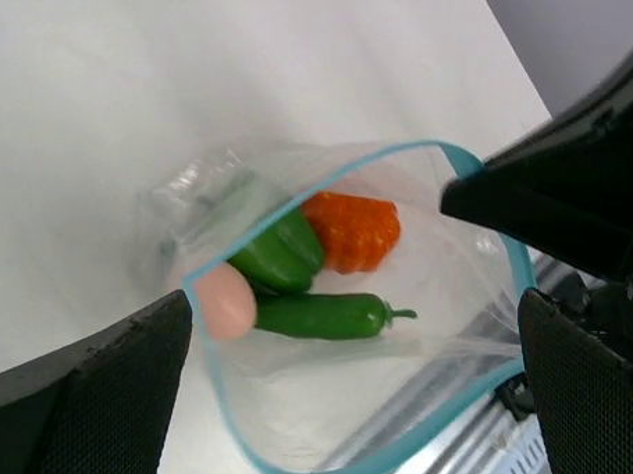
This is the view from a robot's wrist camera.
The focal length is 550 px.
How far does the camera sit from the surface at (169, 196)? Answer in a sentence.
The depth is 41.1 centimetres.

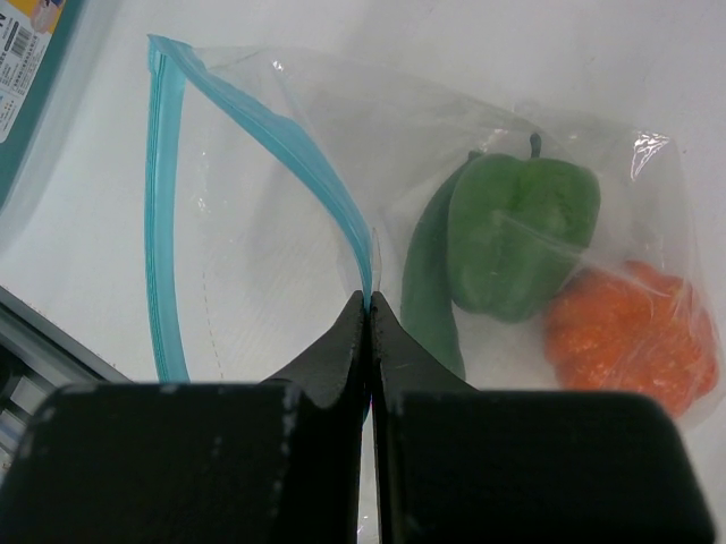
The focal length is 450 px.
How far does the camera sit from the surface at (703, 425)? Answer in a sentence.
The depth is 25.9 centimetres.

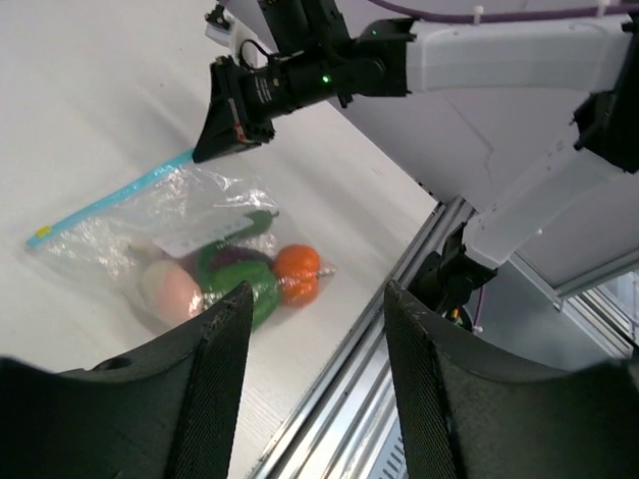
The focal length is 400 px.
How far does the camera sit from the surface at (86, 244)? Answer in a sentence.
The depth is 45.1 centimetres.

